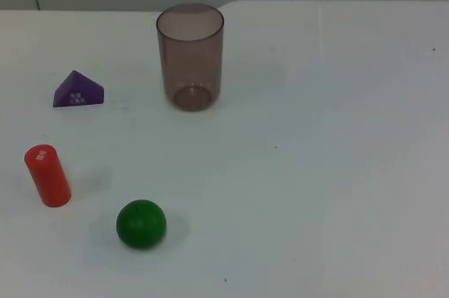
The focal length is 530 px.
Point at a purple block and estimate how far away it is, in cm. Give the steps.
Position in the image: (77, 89)
Edge pixels: (56, 89), (101, 86)
Size in the image = sqrt((101 - 56)**2 + (89 - 86)**2) = 45 px
True size ~ 5.2 cm
Depth = focal length * true size / size in the image = 530 * 5.2 / 45 = 61.2 cm
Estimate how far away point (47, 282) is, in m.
0.451
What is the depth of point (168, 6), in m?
0.763
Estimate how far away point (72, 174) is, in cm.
53.8
